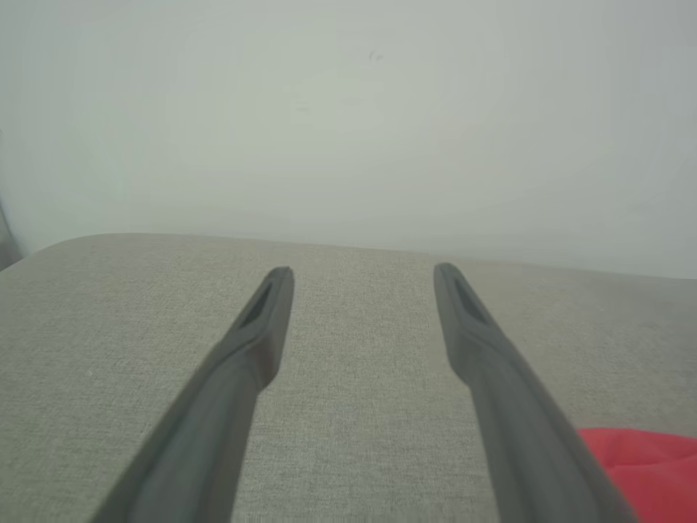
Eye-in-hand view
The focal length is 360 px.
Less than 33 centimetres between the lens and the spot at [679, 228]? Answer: No.
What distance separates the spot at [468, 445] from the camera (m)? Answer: 0.232 metres.
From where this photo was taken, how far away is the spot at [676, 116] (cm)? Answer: 55.3 centimetres.
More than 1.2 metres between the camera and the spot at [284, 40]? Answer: No.
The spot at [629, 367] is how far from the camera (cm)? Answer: 29.9 centimetres.
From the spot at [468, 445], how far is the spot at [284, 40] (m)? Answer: 0.576 metres.
